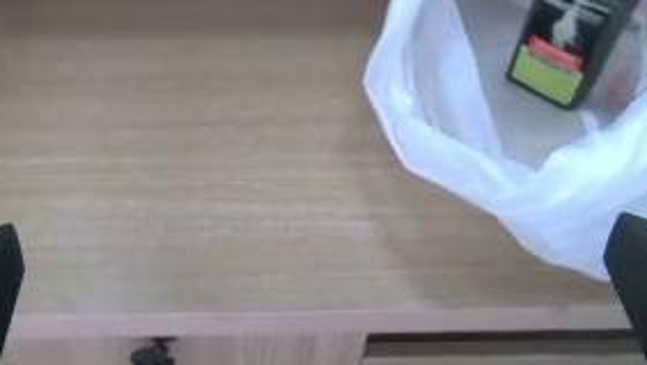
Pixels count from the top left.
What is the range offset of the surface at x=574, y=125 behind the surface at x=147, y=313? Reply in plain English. 14 cm.
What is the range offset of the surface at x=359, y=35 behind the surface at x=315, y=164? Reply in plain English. 10 cm.
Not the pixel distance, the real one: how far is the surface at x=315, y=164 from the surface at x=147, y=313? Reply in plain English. Around 17 cm, point to point.
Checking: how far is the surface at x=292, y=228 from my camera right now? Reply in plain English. Roughly 52 cm.
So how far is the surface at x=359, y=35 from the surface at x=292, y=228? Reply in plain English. roughly 21 cm
